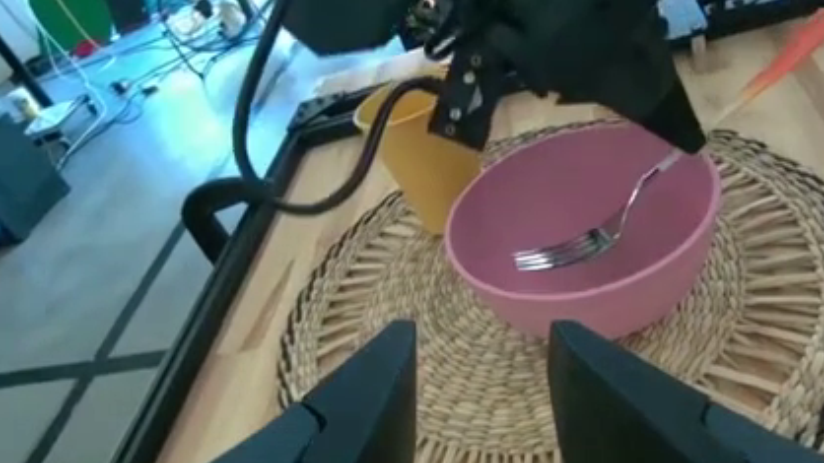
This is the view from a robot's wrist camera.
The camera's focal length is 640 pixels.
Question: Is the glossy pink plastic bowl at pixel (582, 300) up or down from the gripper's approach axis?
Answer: down

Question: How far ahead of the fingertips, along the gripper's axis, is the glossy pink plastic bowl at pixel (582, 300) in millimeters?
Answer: 180

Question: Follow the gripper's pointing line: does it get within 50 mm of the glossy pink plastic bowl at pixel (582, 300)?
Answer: no

